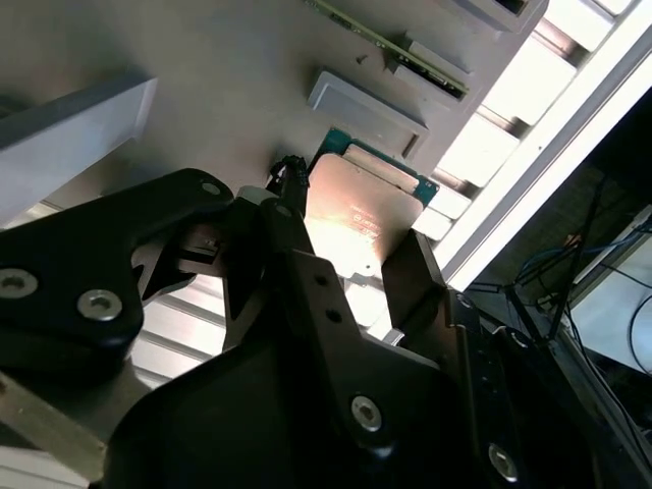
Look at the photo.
Which is further off, the spot at pixel (595, 310) or the spot at pixel (476, 396)?
[A] the spot at pixel (476, 396)
[B] the spot at pixel (595, 310)
=> B
Is the camera more than 5 in away from the spot at pixel (485, 33)?
[A] No
[B] Yes
=> B
Judging from the image, how far is the spot at pixel (338, 334) from the spot at pixel (485, 33)?
[A] 6.4 in
[B] 12.1 in
[C] 42.8 in
[D] 22.7 in
=> A
